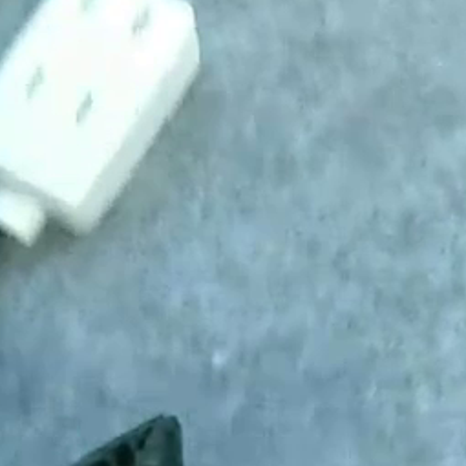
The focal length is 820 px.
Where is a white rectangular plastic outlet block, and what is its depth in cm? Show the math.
Location: (83, 92)
Opposite edges: (4, 56), (147, 151)
Size in the image = √((147 − 4)² + (151 − 56)²) = 172 px
Physical size ≈ 3.3 cm
Distance = focal length × physical size / size in the image = 820 × 3.3 / 172 = 15.7 cm
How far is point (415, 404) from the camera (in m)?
0.163
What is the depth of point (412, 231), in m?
0.173
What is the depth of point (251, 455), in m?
0.160
